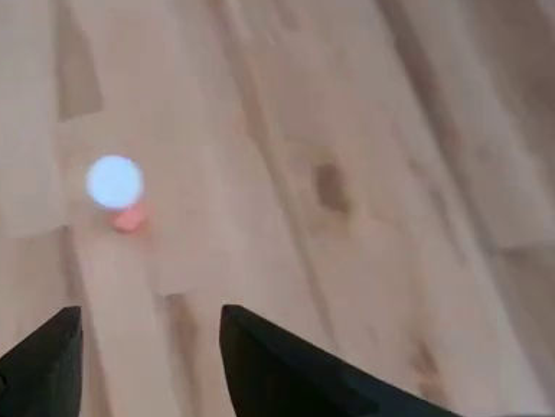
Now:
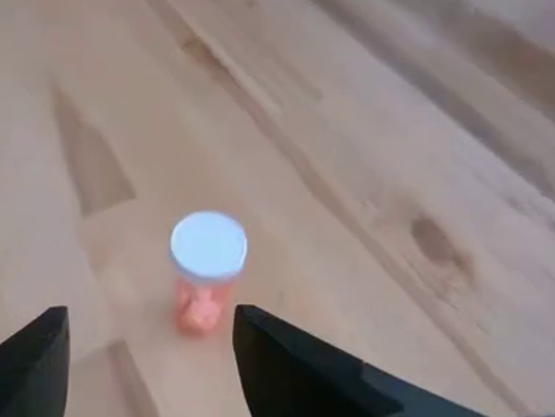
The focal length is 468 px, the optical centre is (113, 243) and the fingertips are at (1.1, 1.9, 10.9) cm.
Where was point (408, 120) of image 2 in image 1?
[363, 66]
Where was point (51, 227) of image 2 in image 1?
[33, 127]
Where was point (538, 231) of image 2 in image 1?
[418, 192]
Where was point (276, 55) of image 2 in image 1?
out of view
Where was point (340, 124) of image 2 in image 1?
[300, 61]
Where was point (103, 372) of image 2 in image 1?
[50, 249]
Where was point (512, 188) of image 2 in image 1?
[419, 149]
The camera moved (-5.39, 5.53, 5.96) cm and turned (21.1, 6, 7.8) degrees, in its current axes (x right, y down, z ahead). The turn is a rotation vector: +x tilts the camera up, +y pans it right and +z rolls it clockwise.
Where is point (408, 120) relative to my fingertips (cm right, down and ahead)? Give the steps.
Match in image 1: (363, 66)
Lens distortion: small
Without the rotation = (363, 66) rotated by (-21.1, -6, -7.8) degrees = (276, 224)
Disparity in x = 276 - 408 = -132 px
Pixels from centre = 276 - 113 = 163 px
Depth = (focal length × move right - pixels from centre × move ahead) / disparity = (468 × (-5.39) - 163 × 5.96) / (-132) = (-2522.52 - 971.48) / (-132) = -3494 / (-132) = 26.5 cm
Right of the camera ≈ 16.9 cm
Down from the camera ≈ -7.0 cm
From the fingertips = (right, down, depth) - fingertips = (16.9, -7.0, 26.5) - (1.1, 1.9, 10.9) = (15.8, -8.9, 15.6) cm
Would the fingertips close on that exact spot? no
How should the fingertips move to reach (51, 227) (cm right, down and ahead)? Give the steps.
Match in image 1: (33, 127)
Lens distortion: small
Without the rotation = (33, 127) rotated by (-21.1, -6, -7.8) degrees = (-20, 316)
Disparity in y = 316 - 227 = 89 px
Pixels from centre = 316 - 243 = 73 px
Depth = (focal length × move down - pixels from centre × move ahead) / disparity = (468 × 5.53 - 73 × 5.96) / 89 = (2588.04 - 435.08) / 89 = 2152.96 / 89 = 24.2 cm
Right of the camera = (x - centre x) × depth / focal length = (51 - 113) × 24.2 / 468 = -3.2 cm
Down from the camera = (y - centre y) × depth / focal length = (227 - 243) × 24.2 / 468 = -0.8 cm
From the fingertips = (right, down, depth) - fingertips = (-3.2, -0.8, 24.2) - (1.1, 1.9, 10.9) = (-4.3, -2.7, 13.3) cm
Would the fingertips close on that exact spot? no
